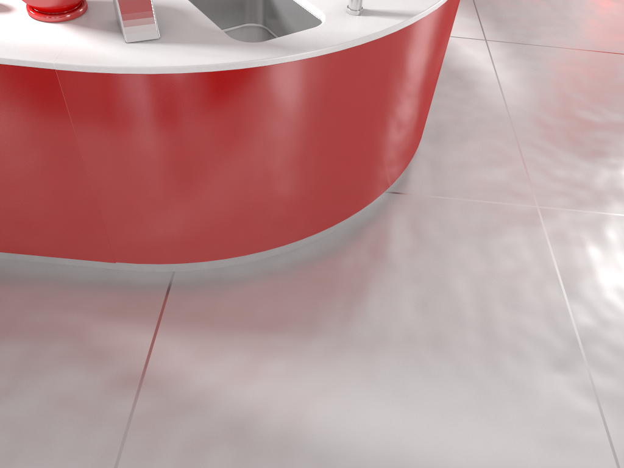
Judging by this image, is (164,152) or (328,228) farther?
(328,228)

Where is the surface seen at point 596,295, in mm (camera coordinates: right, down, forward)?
(1105, 240, 2100)

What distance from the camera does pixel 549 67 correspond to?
10.7 ft

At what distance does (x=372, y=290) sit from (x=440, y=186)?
2.31 feet

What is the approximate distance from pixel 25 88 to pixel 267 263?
102cm

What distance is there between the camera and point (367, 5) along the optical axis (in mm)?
1675

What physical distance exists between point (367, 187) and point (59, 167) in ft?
3.58

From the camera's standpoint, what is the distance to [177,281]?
1997mm

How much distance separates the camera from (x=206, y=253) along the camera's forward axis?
75.6 inches

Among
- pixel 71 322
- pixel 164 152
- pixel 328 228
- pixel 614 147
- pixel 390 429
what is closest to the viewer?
pixel 164 152

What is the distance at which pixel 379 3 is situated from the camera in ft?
5.55

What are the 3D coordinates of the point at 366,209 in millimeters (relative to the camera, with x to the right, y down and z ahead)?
(235, -106, 2326)

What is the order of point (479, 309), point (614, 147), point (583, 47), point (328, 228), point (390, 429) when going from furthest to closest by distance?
point (583, 47)
point (614, 147)
point (328, 228)
point (479, 309)
point (390, 429)

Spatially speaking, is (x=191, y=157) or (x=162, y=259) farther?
(x=162, y=259)

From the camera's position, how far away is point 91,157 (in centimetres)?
156

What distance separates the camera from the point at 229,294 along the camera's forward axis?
6.49 ft

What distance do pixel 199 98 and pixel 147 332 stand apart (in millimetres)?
846

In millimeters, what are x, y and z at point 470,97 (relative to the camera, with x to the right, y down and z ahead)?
(869, -748, 2968)

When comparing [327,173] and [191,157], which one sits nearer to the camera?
[191,157]

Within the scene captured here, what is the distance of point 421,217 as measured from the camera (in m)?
2.32

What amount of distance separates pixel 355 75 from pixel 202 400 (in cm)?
111

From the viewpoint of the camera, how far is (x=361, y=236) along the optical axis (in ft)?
7.28

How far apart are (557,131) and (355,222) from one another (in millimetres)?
1318
